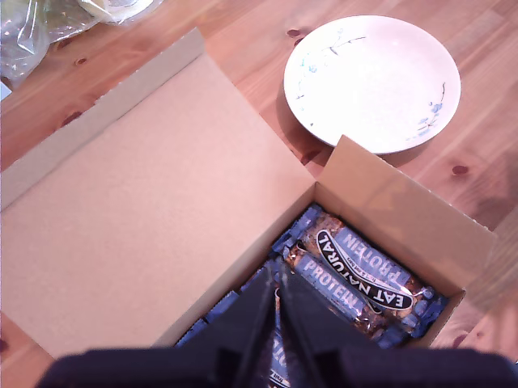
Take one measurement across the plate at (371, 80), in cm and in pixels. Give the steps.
Actual size ≈ 19.3 cm
Opposite edges: (286, 68), (459, 99)
Size in the image = √((459 − 286)² + (99 − 68)²) = 176 px
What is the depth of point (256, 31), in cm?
50.7
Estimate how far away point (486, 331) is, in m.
0.335
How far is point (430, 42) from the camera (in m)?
0.429
